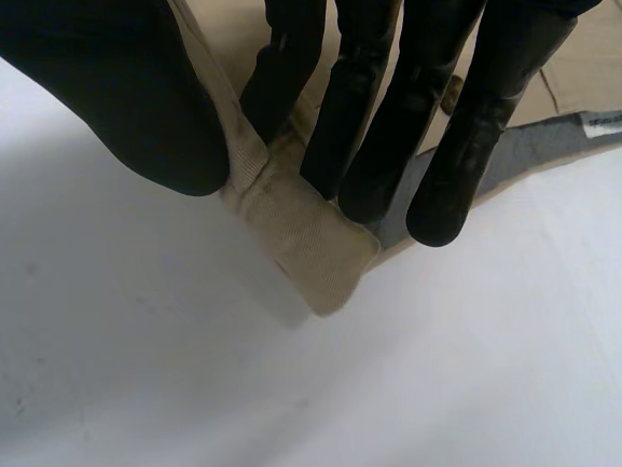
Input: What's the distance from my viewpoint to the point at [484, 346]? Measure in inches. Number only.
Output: 12.4
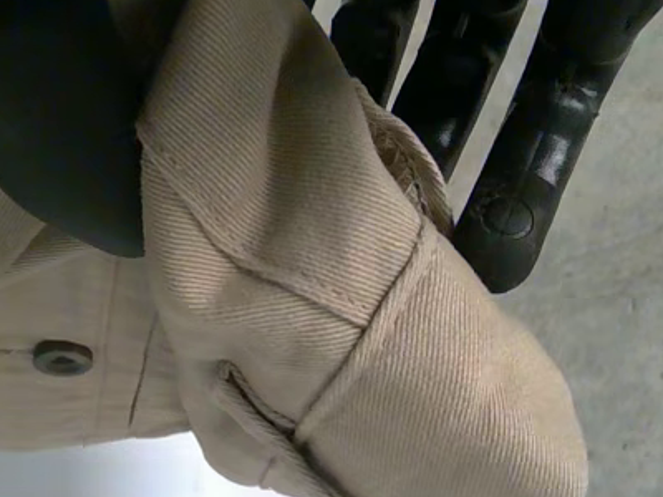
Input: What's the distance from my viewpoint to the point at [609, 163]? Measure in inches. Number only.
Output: 25.2
